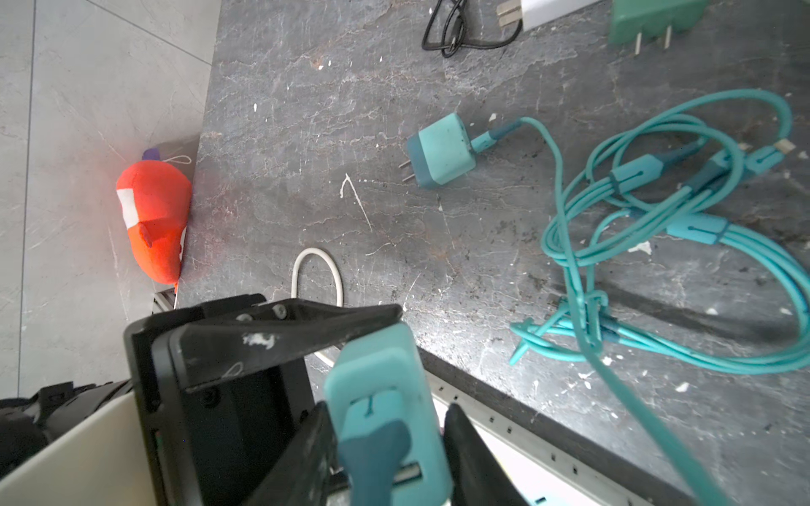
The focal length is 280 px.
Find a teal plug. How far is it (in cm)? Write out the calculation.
Pixel: (440, 148)
Edge pixels: (442, 118), (471, 169)
Apparent span = sqrt((471 - 442)^2 + (169 - 118)^2) = 59 px
True span ≈ 4.2 cm
Distance = focal length * true span / apparent span = 280 * 4.2 / 59 = 19.9 cm
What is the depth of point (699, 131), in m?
0.160
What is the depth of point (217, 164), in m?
0.454
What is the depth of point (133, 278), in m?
0.557
